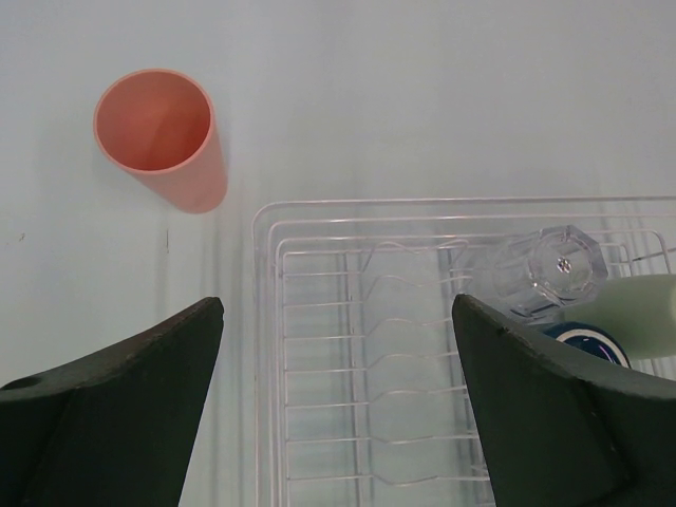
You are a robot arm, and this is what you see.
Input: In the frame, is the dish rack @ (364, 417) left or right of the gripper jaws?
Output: Right.
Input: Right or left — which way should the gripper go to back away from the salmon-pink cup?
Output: Right.
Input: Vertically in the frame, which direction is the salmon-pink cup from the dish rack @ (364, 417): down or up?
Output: Up.
